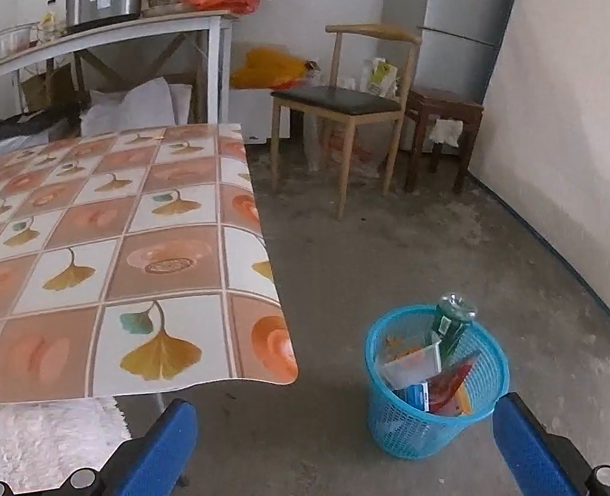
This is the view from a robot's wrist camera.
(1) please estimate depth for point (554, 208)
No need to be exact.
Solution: That's 126 centimeters.
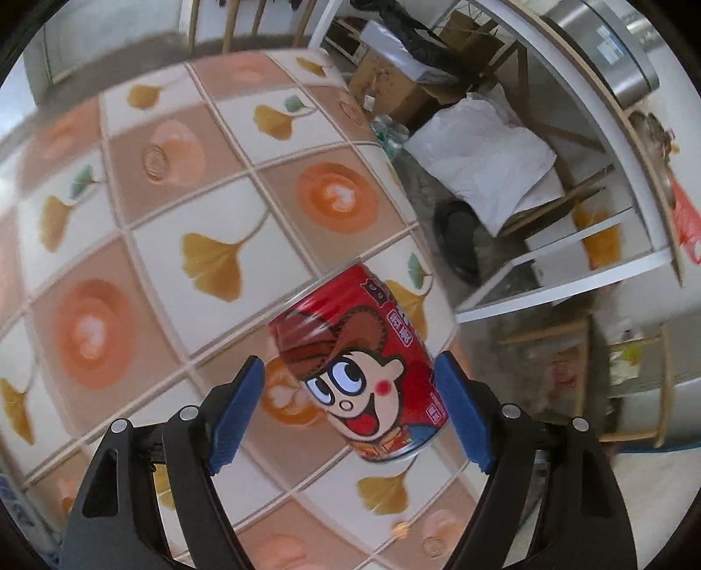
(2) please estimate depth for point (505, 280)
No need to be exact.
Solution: That's 103 centimeters.
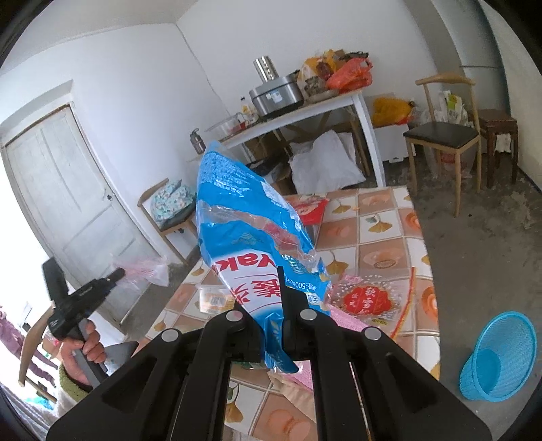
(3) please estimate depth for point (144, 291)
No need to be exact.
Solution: That's 171 centimeters.
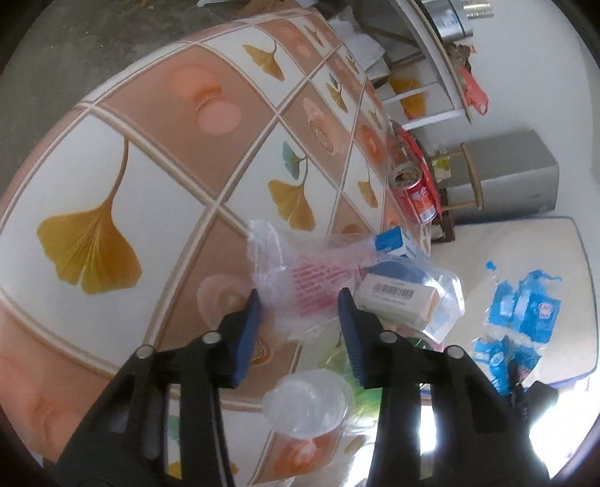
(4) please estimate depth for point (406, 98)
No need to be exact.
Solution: That's 151 centimeters.
